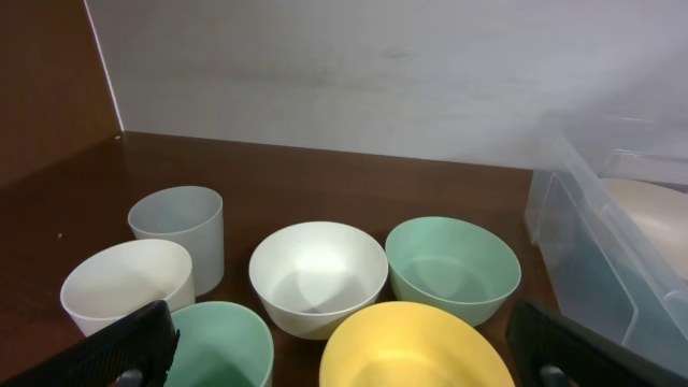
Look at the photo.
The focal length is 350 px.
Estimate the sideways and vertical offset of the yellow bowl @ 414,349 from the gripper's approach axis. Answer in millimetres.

Right: 53 millimetres; down: 151 millimetres.

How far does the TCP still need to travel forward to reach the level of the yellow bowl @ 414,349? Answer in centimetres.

12 centimetres.

